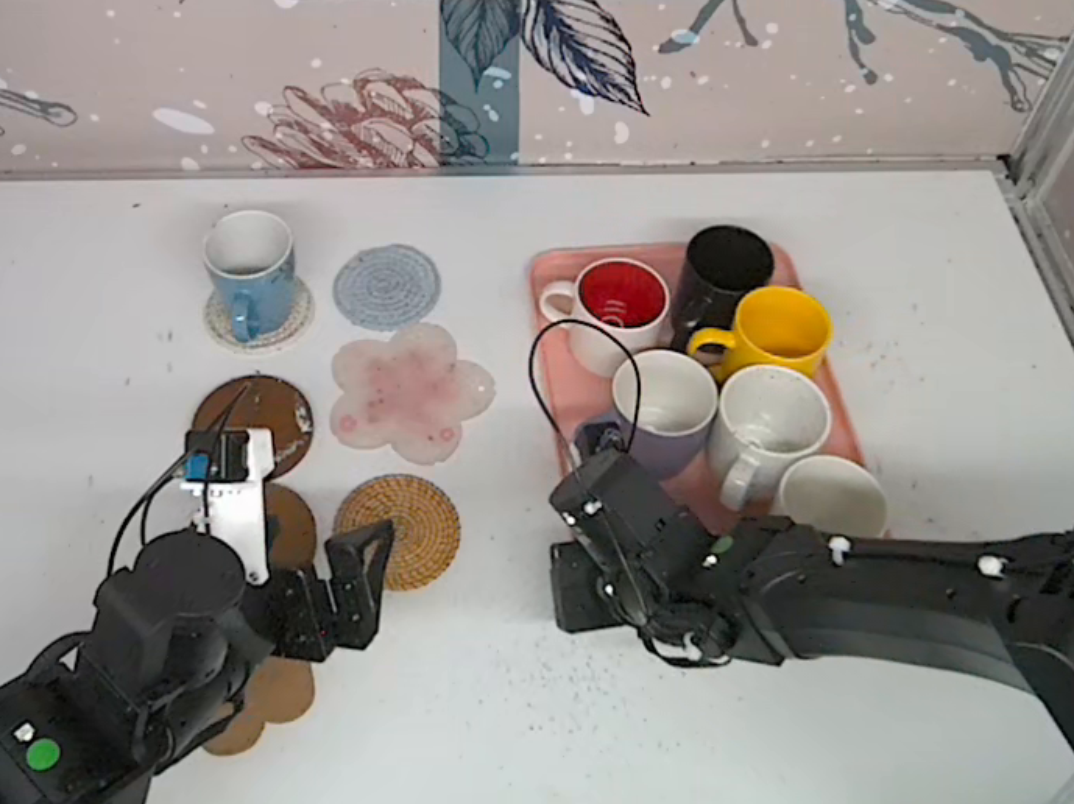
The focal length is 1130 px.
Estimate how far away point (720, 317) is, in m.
1.013
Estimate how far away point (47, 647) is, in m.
0.590
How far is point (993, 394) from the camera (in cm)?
106.1
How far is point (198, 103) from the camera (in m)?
1.213
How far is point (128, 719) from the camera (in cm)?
56.0
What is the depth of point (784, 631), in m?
0.630
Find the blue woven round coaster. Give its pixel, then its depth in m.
(388, 285), 1.126 m
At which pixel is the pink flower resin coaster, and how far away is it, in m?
(409, 391), 1.052 m
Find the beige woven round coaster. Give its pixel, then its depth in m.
(304, 309), 1.118 m
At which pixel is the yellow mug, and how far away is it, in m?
(773, 324), 1.019 m
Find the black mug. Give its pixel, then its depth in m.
(725, 260), 1.025 m
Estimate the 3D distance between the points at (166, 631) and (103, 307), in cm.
62.6
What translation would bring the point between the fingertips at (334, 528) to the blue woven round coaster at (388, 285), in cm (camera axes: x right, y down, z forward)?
2.3, -16.0, 35.7
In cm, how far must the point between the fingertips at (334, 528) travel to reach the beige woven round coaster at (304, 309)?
38.0
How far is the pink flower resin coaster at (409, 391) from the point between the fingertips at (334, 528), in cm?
29.4
